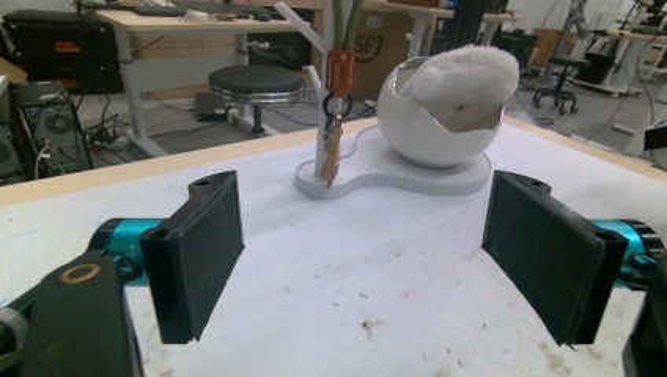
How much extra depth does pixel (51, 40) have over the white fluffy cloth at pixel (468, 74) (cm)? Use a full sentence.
How much farther pixel (51, 40) is than the white fluffy cloth at pixel (468, 74) from the camera: 164.4 centimeters.
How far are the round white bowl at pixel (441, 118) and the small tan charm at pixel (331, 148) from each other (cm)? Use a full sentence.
The vector from the round white bowl at pixel (441, 118) to the small tan charm at pixel (331, 148) has a length of 12.1 centimeters.
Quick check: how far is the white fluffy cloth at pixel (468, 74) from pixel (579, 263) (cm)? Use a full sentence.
The distance from the white fluffy cloth at pixel (468, 74) to pixel (579, 263) is 28.2 centimeters.
